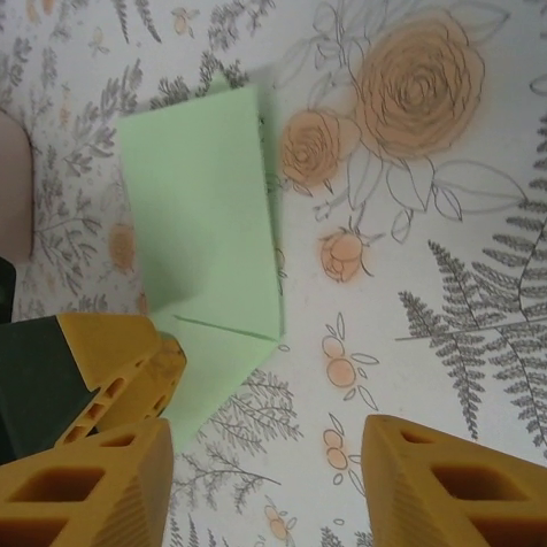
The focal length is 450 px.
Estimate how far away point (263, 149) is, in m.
0.18
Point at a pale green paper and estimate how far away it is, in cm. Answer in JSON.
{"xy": [191, 155], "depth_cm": 20.6}
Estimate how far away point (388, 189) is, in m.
0.14
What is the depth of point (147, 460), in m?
0.08
